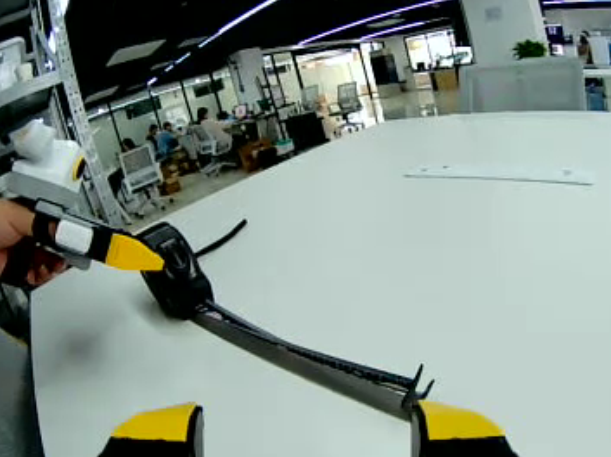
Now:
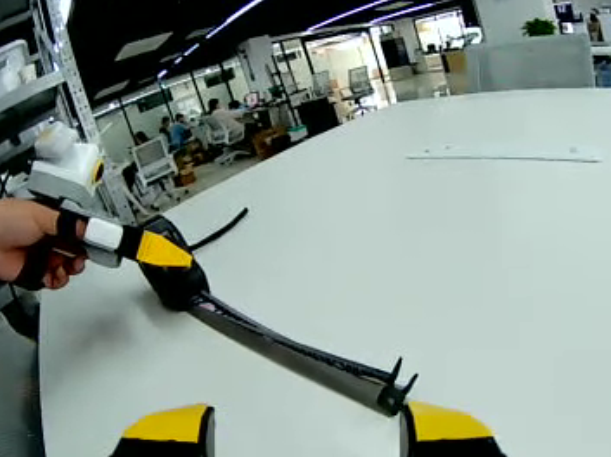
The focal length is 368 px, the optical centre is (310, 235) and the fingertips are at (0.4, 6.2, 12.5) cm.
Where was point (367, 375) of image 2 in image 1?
[388, 381]
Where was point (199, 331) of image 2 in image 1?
[205, 338]
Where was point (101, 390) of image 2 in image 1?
[101, 394]
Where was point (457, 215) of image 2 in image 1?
[458, 232]
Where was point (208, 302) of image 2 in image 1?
[214, 310]
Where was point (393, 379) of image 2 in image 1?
[414, 386]
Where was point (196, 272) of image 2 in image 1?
[200, 281]
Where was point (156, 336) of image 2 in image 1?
[158, 342]
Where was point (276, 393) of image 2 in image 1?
[289, 399]
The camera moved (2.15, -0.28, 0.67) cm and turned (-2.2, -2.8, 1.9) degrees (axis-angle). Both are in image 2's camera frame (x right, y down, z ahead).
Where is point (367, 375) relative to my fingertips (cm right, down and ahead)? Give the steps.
In image 1: (388, 381)
Lens distortion: small
Without the rotation = (388, 381) rotated by (2.2, 2.8, -1.9) degrees = (410, 364)
Disparity in x = 410 - 367 = 43 px
Pixels from centre = 410 - 310 = 100 px
Depth = (focal length * move right - pixels from centre * move ahead) / disparity = (368 * 2.15 - 100 * 0.67) / 43 = (791.2 - 67) / 43 = 724.2 / 43 = 16.8 cm
Right of the camera ≈ 2.8 cm
Down from the camera ≈ 6.8 cm
From the fingertips = (right, down, depth) - fingertips = (2.8, 6.8, 16.8) - (0.4, 6.2, 12.5) = (2.4, 0.6, 4.3) cm
Is that point where the fingertips would close? no
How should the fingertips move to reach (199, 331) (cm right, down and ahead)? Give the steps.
In image 1: (205, 338)
Lens distortion: small
Without the rotation = (205, 338) rotated by (2.2, 2.8, -1.9) degrees = (228, 325)
Disparity in x = 228 - 199 = 29 px
Pixels from centre = 228 - 310 = -82 px
Depth = (focal length * move right - pixels from centre * move ahead) / disparity = (368 * 2.15 - (-82) * 0.67) / 29 = (791.2 - (-54.94)) / 29 = 846.14 / 29 = 29.2 cm
Right of the camera ≈ -9.3 cm
Down from the camera ≈ 8.1 cm
From the fingertips = (right, down, depth) - fingertips = (-9.3, 8.1, 29.2) - (0.4, 6.2, 12.5) = (-9.7, 1.9, 16.7) cm
Is that point where the fingertips would close? no
